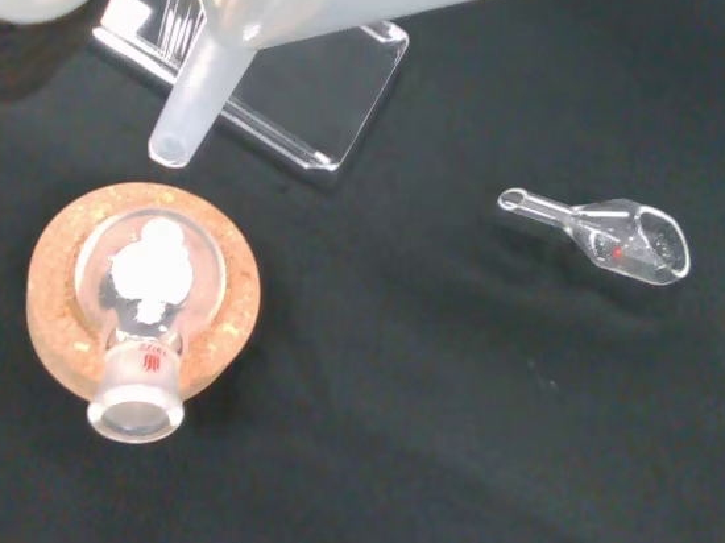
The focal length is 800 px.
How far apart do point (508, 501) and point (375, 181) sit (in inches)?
5.99

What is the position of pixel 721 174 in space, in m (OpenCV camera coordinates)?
(0.208, -0.056, 0.471)

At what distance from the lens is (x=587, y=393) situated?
37.6cm

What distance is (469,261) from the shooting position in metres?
0.38

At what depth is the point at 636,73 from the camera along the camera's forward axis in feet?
1.56

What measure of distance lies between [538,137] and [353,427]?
193 mm

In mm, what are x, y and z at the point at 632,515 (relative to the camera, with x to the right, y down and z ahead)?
(119, 108, 360)

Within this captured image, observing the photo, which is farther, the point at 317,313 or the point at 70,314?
the point at 317,313

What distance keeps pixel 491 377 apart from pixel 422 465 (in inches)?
2.12

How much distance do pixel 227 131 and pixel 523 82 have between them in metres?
0.17

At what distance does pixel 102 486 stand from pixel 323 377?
92mm

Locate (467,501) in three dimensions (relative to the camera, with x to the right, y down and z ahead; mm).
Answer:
(43, 94, 331)

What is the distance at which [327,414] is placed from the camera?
32.1cm

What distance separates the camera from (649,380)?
1.289 feet

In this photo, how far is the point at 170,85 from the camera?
1.141 feet

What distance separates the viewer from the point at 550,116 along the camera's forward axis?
0.43 metres

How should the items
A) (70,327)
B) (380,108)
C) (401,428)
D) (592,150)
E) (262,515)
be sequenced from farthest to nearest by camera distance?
(592,150)
(380,108)
(401,428)
(262,515)
(70,327)

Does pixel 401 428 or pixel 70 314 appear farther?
pixel 401 428

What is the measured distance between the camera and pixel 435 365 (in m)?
0.35

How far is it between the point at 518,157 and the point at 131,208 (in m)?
0.21

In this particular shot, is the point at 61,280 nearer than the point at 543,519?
Yes

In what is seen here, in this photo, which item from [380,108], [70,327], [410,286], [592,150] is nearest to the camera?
[70,327]

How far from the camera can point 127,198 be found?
28.9 centimetres
